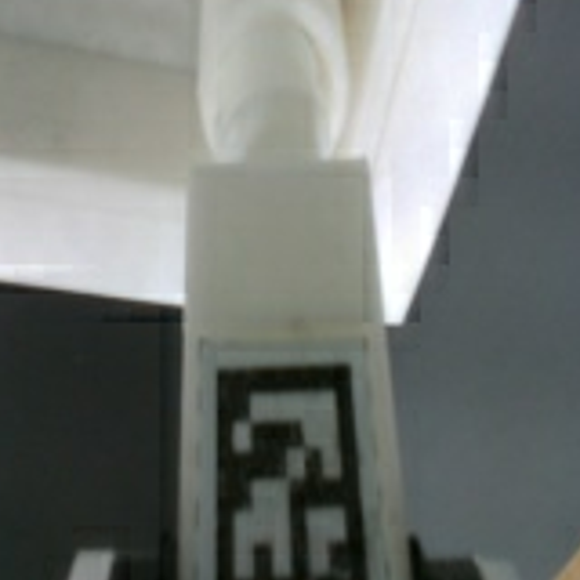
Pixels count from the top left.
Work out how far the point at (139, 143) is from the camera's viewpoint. Maybe 14.3 cm.
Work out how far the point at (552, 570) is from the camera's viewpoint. Maybe 33.3 cm.
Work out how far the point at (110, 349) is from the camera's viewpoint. Maybe 21.8 cm.
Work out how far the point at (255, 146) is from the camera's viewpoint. Maybe 9.1 cm.
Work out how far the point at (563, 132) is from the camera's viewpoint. Maybe 18.0 cm.
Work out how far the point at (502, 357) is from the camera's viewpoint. Maybe 23.3 cm.
